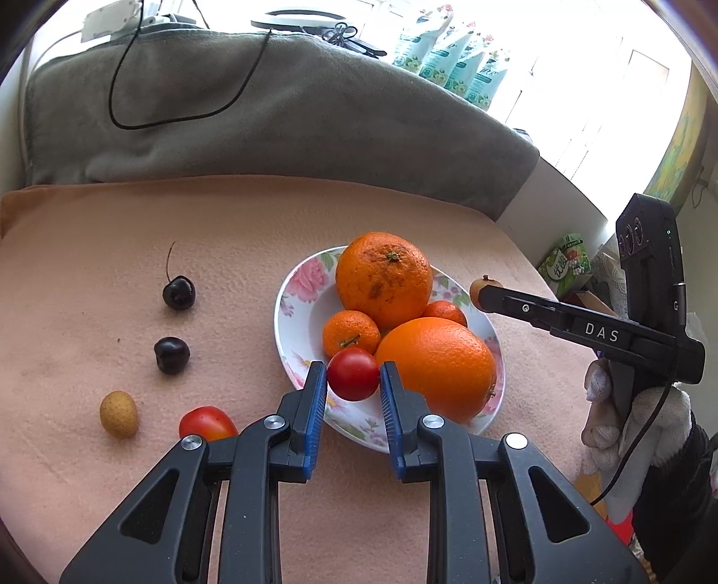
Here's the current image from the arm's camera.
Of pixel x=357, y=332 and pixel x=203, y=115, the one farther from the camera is pixel x=203, y=115.
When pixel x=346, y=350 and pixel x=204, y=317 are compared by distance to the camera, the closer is pixel x=346, y=350.
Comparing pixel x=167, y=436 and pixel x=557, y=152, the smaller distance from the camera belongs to pixel x=167, y=436.
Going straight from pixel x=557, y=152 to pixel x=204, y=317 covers 206.3 centimetres.
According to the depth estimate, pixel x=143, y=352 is 14.4 centimetres from the camera.
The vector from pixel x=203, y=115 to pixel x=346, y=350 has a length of 25.8 centimetres.
